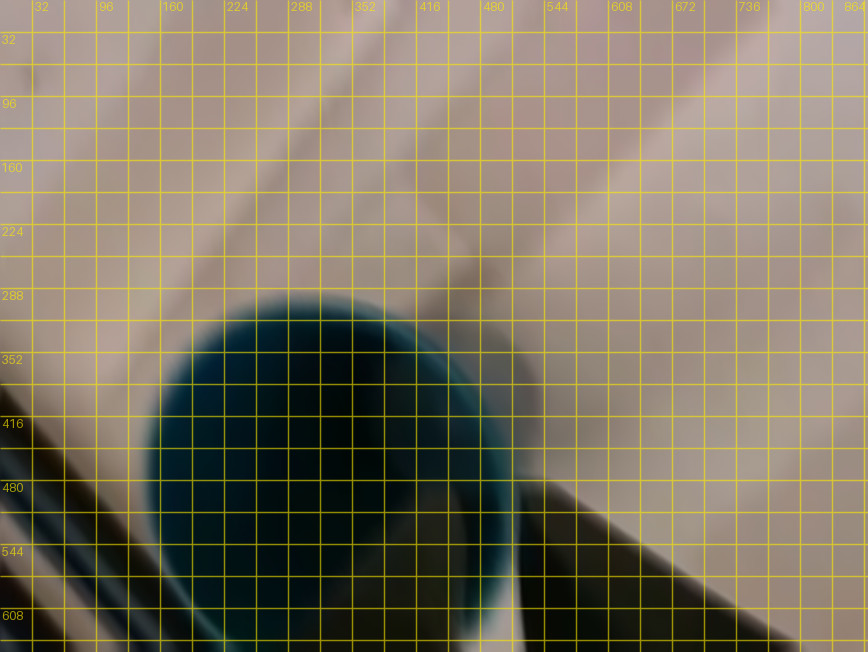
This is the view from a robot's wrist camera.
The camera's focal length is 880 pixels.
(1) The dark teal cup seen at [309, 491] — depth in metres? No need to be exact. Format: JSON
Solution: {"result_m": 0.23}
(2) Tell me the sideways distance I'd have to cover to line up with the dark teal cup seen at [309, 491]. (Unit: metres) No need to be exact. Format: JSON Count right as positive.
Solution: {"right_m": -0.03}
